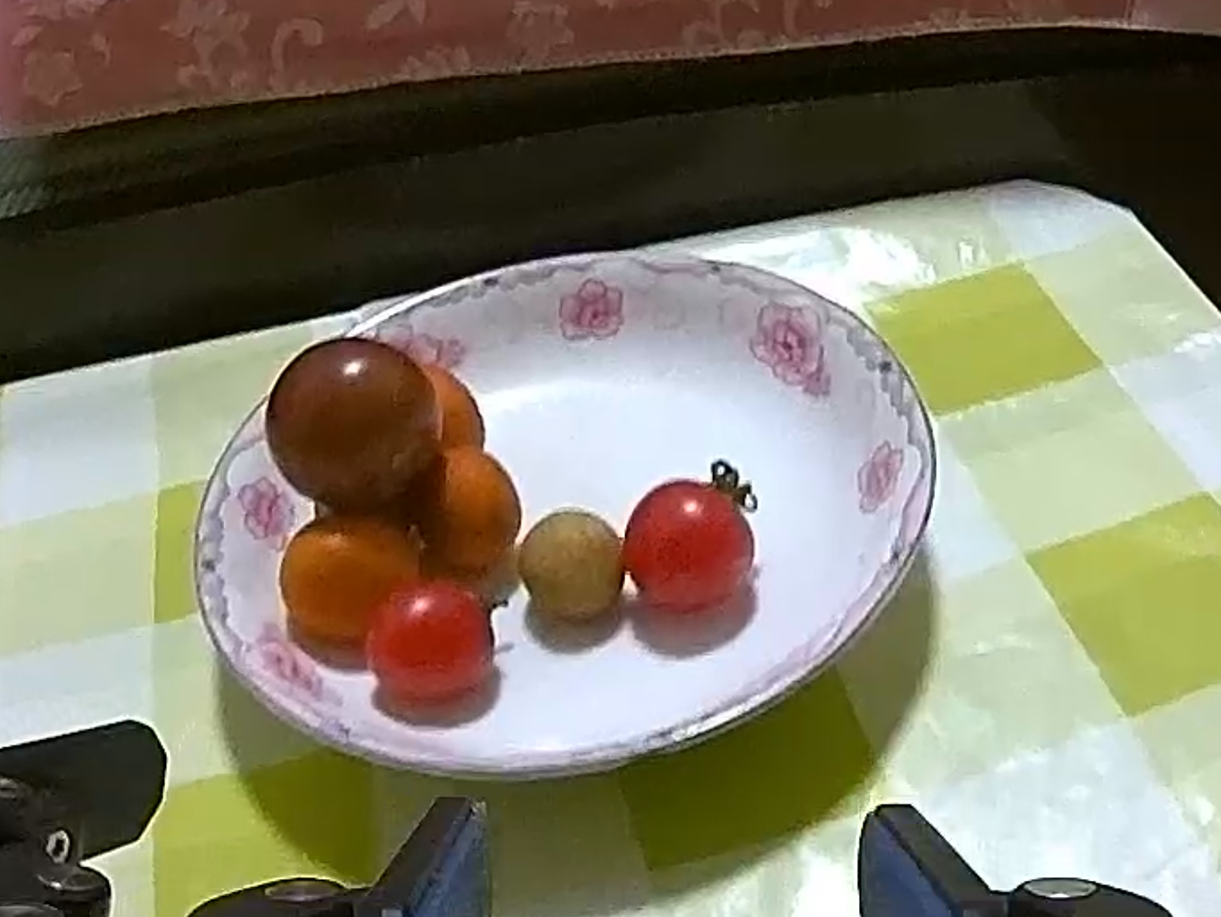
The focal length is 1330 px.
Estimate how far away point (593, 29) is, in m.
0.40
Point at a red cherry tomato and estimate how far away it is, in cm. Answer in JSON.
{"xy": [688, 545], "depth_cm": 29.8}
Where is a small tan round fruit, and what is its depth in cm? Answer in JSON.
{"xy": [568, 561], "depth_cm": 30.5}
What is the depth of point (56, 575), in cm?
35.0
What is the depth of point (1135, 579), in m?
0.31
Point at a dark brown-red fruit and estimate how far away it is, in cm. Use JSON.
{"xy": [350, 416], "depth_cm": 29.5}
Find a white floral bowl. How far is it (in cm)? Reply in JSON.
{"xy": [618, 375], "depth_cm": 37.4}
